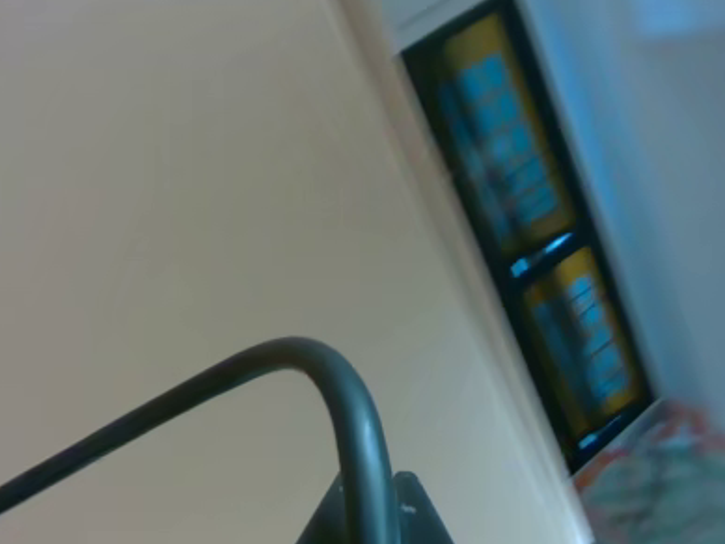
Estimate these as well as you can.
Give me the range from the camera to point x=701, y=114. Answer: 5.6 ft
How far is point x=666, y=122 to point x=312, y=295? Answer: 5.4 ft
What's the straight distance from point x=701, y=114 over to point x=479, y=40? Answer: 2.7 ft
